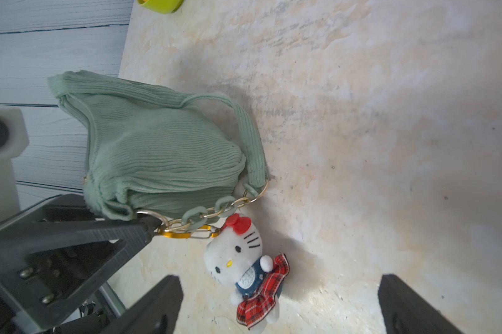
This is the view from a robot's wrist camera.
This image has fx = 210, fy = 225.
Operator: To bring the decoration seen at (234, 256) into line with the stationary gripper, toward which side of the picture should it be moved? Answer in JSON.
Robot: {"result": "right"}
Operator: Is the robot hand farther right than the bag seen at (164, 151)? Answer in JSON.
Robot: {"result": true}
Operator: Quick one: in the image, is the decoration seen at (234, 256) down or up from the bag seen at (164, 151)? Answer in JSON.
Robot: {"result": "down"}
